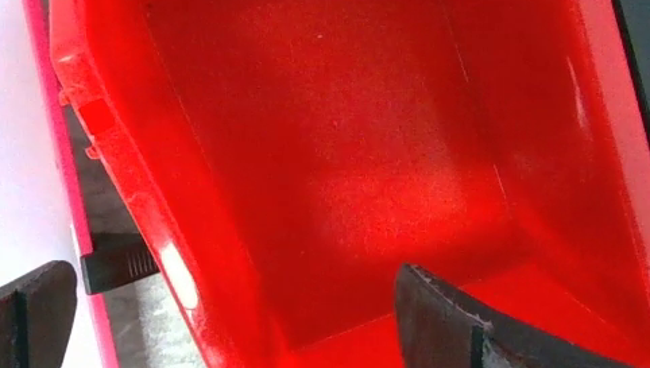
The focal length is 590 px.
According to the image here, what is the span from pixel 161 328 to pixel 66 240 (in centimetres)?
5.0

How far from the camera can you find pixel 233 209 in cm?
21.4

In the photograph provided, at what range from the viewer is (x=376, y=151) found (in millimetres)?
218

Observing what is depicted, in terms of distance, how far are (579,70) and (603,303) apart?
73 mm

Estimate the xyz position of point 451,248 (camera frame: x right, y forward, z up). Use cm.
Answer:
(4.7, 22.8, -2.5)

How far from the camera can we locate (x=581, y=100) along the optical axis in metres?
0.145

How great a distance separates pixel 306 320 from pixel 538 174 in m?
0.099

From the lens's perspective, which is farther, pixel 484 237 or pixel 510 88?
pixel 484 237

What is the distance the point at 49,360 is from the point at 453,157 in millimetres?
154

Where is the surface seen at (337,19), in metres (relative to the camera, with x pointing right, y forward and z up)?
(0.004, 0.207, 0.057)

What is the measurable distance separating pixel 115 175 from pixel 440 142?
0.417 feet

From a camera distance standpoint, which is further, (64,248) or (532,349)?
(64,248)

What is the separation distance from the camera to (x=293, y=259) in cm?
22.2

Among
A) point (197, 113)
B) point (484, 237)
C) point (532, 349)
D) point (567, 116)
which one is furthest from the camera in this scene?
point (484, 237)

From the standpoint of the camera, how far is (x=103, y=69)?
0.131 m

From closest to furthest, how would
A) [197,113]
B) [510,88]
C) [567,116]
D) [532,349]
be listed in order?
[532,349], [567,116], [510,88], [197,113]

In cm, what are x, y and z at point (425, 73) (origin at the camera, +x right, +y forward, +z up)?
(3.5, 21.5, 3.9)

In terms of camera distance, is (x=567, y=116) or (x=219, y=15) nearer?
(x=567, y=116)

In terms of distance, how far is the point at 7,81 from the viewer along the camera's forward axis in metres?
0.195

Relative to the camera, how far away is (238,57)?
0.204 m

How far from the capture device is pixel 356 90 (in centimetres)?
21.3

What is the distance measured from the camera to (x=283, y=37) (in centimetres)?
20.5

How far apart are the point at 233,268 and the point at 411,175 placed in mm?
76
